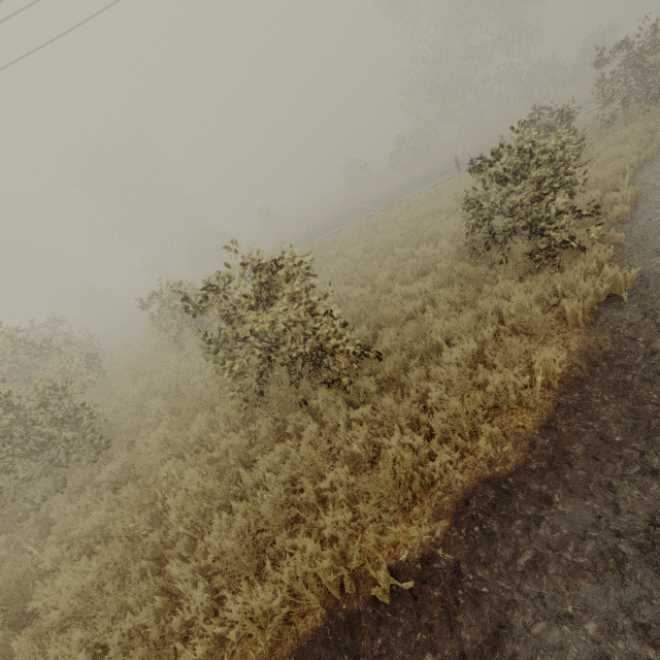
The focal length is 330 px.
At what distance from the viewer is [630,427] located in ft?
11.4

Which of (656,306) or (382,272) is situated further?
(382,272)

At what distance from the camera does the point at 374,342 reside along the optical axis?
7145 millimetres

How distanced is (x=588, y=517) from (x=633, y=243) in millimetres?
5730

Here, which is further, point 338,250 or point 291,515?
point 338,250

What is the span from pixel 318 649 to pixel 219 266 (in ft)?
94.6

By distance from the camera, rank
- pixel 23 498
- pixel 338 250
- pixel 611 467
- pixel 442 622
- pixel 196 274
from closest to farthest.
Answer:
pixel 442 622, pixel 611 467, pixel 23 498, pixel 338 250, pixel 196 274

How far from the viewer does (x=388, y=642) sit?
9.29 feet

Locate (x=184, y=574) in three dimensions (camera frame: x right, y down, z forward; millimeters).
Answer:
(-1666, 2796, 3768)

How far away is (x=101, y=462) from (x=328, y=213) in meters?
23.5

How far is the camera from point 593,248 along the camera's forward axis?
5.74 metres

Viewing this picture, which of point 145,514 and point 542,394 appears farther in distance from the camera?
point 145,514

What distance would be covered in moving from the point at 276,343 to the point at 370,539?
10.1ft

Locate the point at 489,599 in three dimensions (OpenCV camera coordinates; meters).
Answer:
(1.35, 2.29, 2.80)

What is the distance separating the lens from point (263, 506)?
13.0 ft

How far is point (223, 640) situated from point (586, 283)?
664 centimetres

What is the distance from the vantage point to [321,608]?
3248 mm

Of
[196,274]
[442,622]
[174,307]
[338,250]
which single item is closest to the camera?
[442,622]

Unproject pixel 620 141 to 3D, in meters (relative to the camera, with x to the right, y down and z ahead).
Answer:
(8.98, -5.82, 10.21)

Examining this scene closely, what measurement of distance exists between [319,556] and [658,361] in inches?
178
